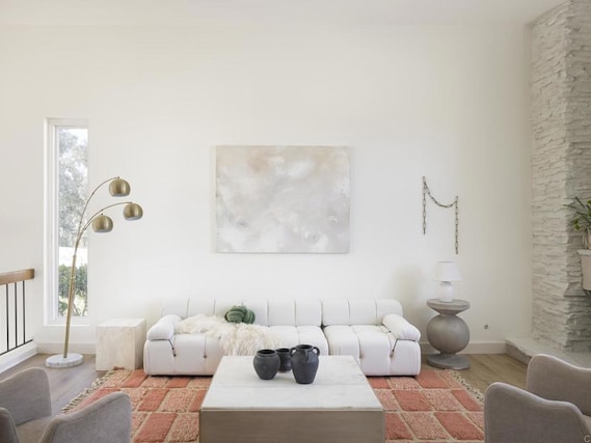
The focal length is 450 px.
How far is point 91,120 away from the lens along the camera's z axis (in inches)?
190

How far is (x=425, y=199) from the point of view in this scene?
16.2 ft

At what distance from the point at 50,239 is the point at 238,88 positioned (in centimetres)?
265

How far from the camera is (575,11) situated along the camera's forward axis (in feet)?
14.8

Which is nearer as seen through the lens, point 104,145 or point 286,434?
point 286,434

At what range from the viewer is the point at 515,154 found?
16.4ft

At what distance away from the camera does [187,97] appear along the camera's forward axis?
15.9 feet

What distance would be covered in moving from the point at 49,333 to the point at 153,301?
1.15 meters

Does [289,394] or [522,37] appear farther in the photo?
[522,37]

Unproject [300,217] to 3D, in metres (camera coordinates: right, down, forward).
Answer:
(0.05, -0.04, 4.87)

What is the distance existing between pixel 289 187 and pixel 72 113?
2.48 metres

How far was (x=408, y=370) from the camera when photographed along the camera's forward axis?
13.4ft

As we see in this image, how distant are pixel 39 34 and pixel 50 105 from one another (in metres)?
0.76

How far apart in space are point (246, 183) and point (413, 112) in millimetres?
1980

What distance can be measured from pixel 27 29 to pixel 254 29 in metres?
2.45

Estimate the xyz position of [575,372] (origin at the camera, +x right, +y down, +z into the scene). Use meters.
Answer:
(1.42, 0.77, 2.33)

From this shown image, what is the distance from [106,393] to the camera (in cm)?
362

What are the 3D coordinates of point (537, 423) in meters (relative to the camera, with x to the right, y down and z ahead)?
(1.04, 0.87, 1.96)

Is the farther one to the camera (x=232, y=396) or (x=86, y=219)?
(x=86, y=219)

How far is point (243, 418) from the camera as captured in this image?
7.92 ft

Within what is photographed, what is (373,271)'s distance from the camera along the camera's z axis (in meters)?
4.93
